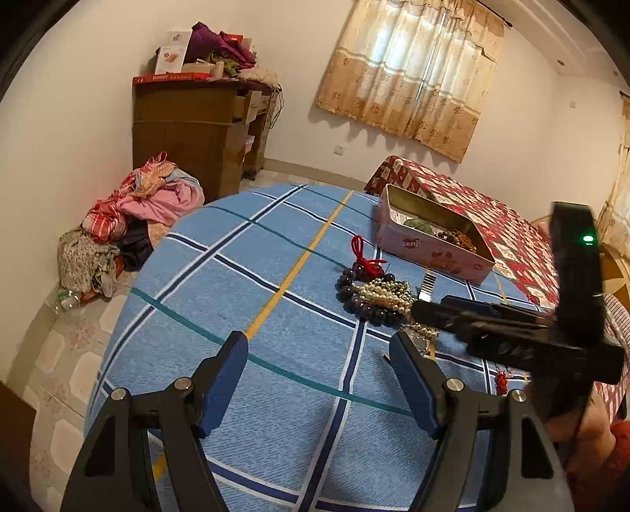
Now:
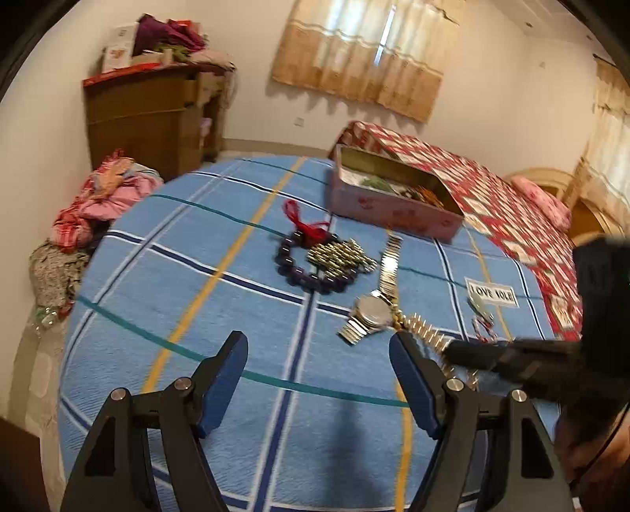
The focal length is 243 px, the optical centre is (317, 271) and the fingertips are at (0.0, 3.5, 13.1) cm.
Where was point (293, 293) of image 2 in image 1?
[348, 318]
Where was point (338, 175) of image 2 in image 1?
[387, 213]
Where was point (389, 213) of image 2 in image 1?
[429, 254]
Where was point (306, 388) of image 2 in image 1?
[358, 398]
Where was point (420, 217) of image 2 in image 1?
[456, 259]
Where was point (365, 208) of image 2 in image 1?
[408, 246]
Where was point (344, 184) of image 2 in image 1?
[391, 223]
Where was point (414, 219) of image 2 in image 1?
[450, 261]
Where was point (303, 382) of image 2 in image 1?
[355, 394]
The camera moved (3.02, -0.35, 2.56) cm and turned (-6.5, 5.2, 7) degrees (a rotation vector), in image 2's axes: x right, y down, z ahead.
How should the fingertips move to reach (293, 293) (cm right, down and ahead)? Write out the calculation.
Same point in image 1: (348, 318)
Lens distortion: small
With the camera's turn undone = (348, 318) rotated by (6.5, -5.2, -7) degrees = (329, 287)
Shift in x = 329 - 293 = 36 px
Pixels from centre = 329 - 317 = 12 px
Depth = (focal length * move right - pixels from centre * move ahead) / shift = (243 * 3.02 - 12 * 2.56) / 36 = (733.86 - 30.72) / 36 = 703.14 / 36 = 19.5 cm
Right of the camera = (x - centre x) * depth / focal length = (293 - 317) * 19.5 / 243 = -1.9 cm
Down from the camera = (y - centre y) * depth / focal length = (293 - 271) * 19.5 / 243 = 1.8 cm
From the fingertips = (right, down, depth) - fingertips = (-1.9, 1.8, 19.5) - (0.0, 3.5, 13.1) = (-1.9, -1.7, 6.4) cm
Is that point where the fingertips would close? no
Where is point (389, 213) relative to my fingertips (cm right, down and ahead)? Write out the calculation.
Same point in image 1: (429, 254)
Lens distortion: too large to triangulate
Depth ≈ 30.3 cm
Right of the camera ≈ 9.5 cm
Down from the camera ≈ -7.6 cm
From the fingertips = (right, down, depth) - fingertips = (9.5, -7.6, 30.3) - (0.0, 3.5, 13.1) = (9.5, -11.1, 17.2) cm
Is that point where the fingertips would close? no
